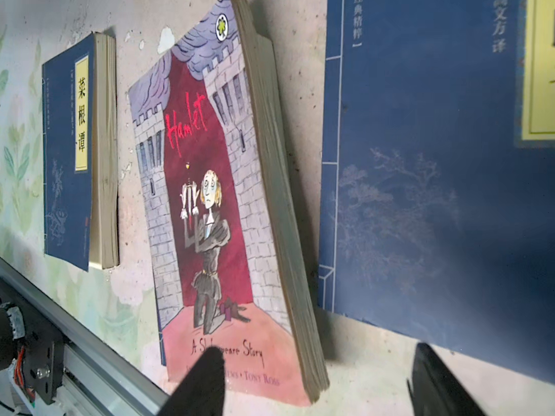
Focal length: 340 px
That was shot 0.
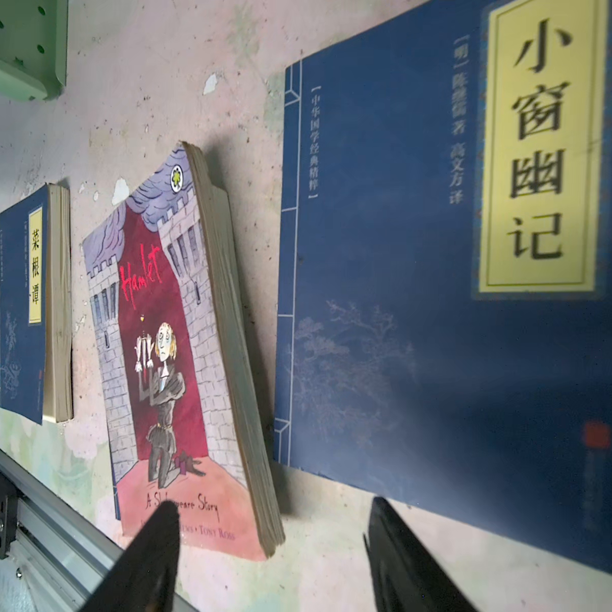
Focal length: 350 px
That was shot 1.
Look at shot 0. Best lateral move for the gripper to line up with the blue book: left.
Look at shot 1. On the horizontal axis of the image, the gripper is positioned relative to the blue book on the right.
